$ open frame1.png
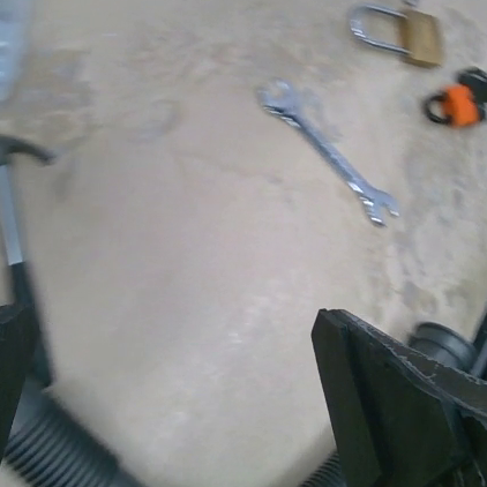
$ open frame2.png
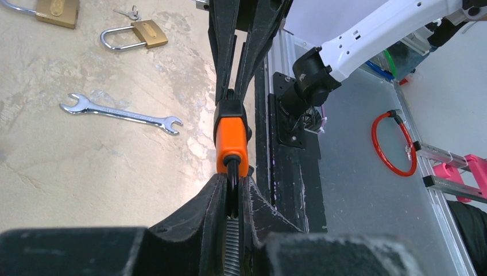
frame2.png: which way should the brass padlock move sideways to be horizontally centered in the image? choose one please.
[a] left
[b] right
[b] right
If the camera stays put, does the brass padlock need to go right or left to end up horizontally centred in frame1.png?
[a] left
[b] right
[a] left
